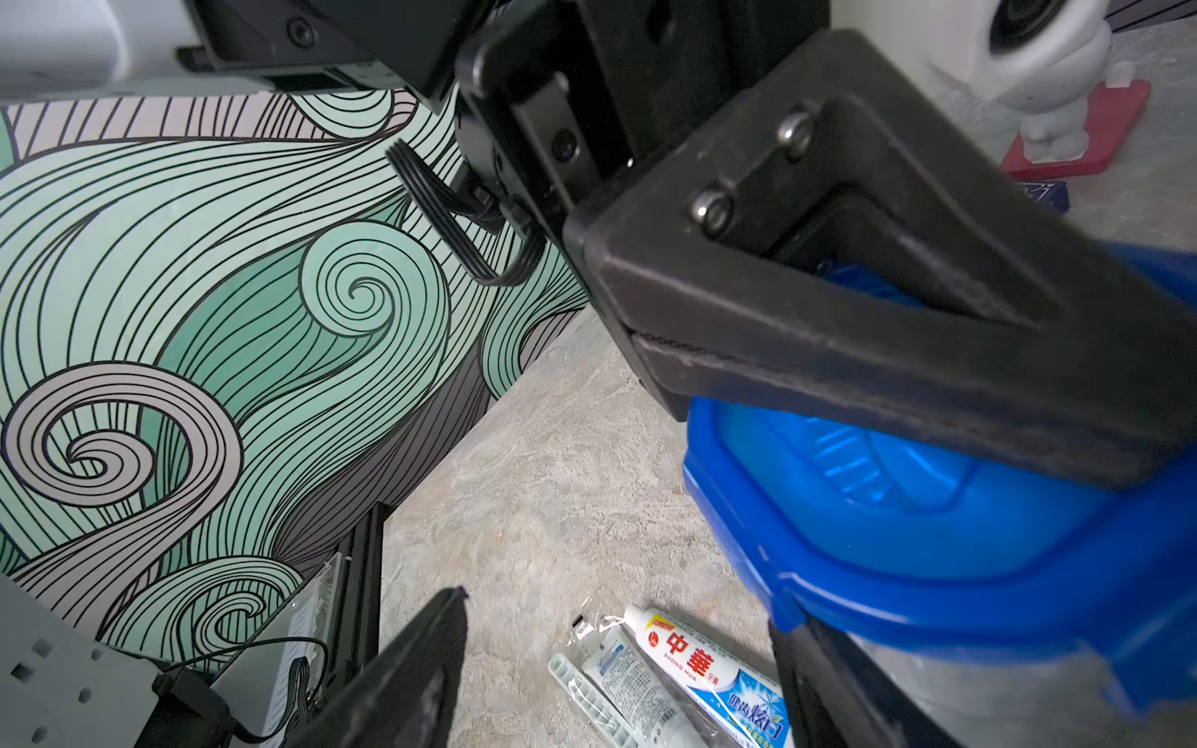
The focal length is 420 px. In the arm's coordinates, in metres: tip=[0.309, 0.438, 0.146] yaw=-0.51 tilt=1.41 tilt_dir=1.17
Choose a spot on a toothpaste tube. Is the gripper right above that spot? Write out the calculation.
Toothpaste tube: pixel (729, 689)
Spot straight below the gripper: below the picture
Gap right in the picture ≈ -0.022 m
Gap up in the picture ≈ 0.023 m
Picture right, in the arm's axes = (cos(yaw), sin(yaw)) = (cos(-0.51), sin(-0.51)) = (0.873, -0.488)
Picture up, in the arm's axes = (-sin(yaw), cos(yaw)) = (0.488, 0.873)
Move = gap right * picture right + gap up * picture up = -0.022 * (0.873, -0.488) + 0.023 * (0.488, 0.873) = (-0.008, 0.031) m
Target = tip + move = (0.309, 0.438) + (-0.008, 0.031) = (0.301, 0.469) m
Distance to move = sqrt((-0.008)^2 + 0.031^2) = 0.032 m
Lined up (within 0.02 m)? 0.032 >= 0.02, so no
